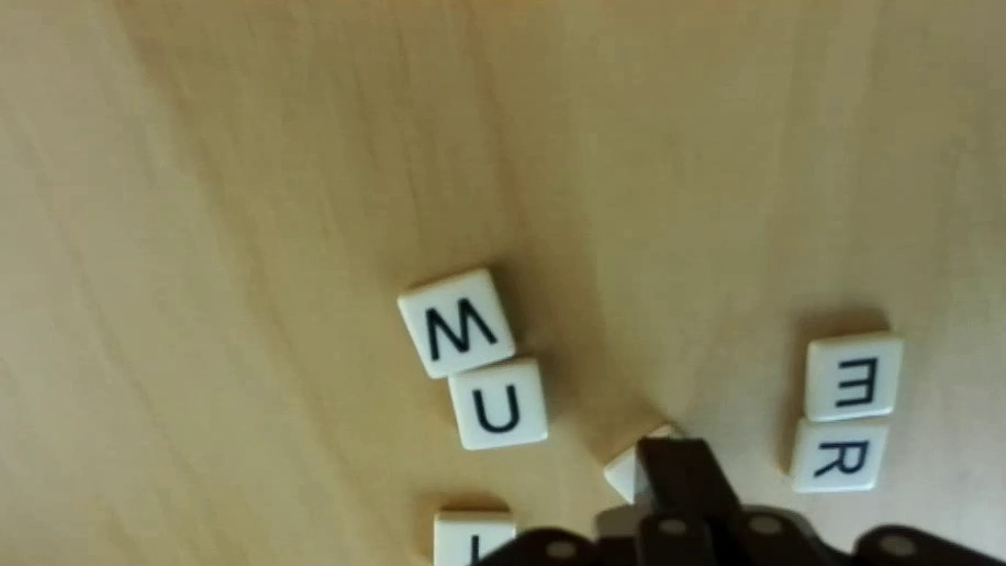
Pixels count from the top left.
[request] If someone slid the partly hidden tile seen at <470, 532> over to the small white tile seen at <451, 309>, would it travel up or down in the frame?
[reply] up
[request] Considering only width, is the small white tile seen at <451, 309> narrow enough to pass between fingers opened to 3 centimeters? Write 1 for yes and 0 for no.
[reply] 1
